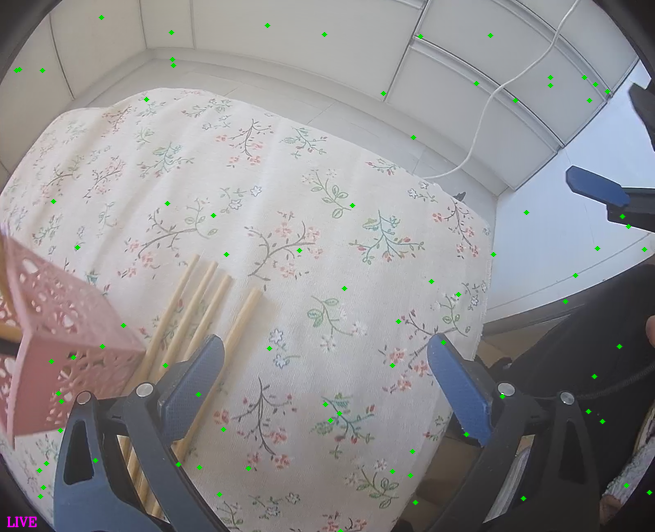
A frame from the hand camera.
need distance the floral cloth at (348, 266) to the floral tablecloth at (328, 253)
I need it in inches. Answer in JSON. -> {"value_in": 0.6}
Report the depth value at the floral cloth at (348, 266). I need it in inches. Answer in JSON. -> {"value_in": 6.7}
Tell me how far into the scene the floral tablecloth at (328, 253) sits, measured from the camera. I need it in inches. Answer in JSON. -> {"value_in": 6.7}
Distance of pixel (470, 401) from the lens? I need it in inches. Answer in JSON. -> {"value_in": 2.7}
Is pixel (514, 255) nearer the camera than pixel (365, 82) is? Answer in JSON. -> {"value": true}
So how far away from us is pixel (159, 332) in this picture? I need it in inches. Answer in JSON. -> {"value_in": 5.0}
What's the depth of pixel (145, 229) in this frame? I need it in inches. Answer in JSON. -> {"value_in": 5.9}
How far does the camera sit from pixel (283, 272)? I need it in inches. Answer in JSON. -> {"value_in": 6.3}
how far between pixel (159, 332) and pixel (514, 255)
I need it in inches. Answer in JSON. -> {"value_in": 23.5}
